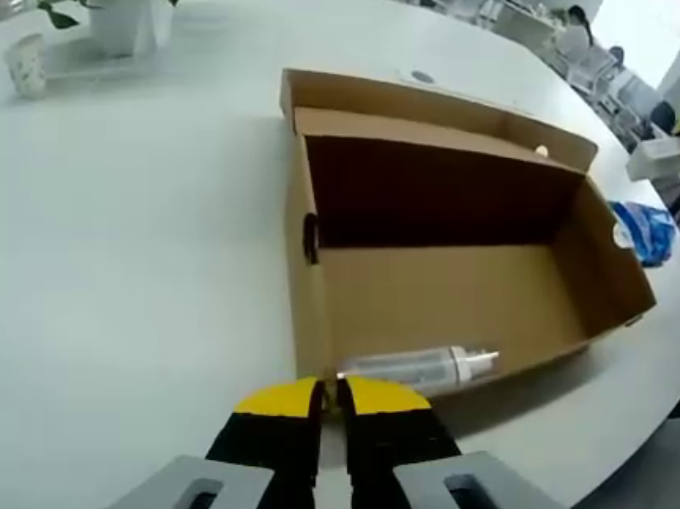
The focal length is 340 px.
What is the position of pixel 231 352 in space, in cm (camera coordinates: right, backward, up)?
(-7.0, -20.1, -6.4)

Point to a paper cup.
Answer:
(27, 63)

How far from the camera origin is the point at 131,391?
16.8 centimetres

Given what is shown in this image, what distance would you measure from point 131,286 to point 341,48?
1.617 ft

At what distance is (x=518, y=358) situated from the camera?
23.7cm

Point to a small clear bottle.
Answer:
(422, 364)

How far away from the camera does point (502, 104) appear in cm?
50.9

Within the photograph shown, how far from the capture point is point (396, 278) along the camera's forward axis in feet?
0.840

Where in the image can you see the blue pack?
(646, 234)

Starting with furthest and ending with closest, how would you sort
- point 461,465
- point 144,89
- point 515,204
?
1. point 144,89
2. point 515,204
3. point 461,465

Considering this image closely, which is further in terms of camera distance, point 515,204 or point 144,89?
point 144,89

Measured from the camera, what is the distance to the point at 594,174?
1.548 ft

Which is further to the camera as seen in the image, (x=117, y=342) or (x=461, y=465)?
(x=117, y=342)

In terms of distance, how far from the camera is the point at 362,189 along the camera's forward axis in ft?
0.770

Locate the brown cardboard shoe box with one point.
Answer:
[448,281]

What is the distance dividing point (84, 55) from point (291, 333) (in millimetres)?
564

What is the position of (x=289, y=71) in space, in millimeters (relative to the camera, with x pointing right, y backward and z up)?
(-50, -294, 182)

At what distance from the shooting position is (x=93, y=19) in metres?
0.293

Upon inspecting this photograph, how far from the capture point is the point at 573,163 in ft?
0.943

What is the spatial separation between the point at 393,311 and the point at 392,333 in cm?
1.8

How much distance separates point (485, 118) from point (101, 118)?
47.3 cm
